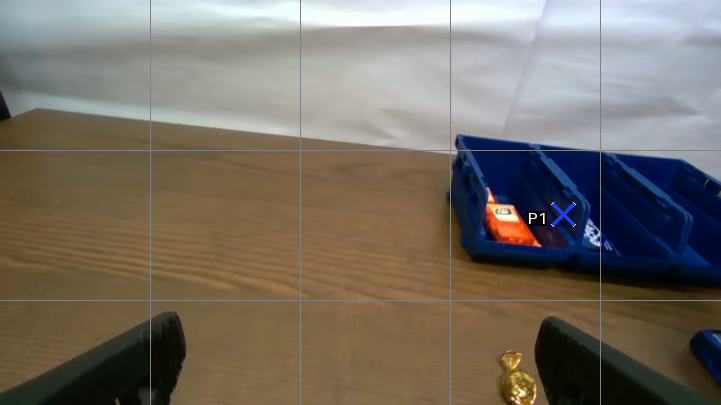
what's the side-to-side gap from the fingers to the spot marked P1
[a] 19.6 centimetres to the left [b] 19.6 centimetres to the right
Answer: b
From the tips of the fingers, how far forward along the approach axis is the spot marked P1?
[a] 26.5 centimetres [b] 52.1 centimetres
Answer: a
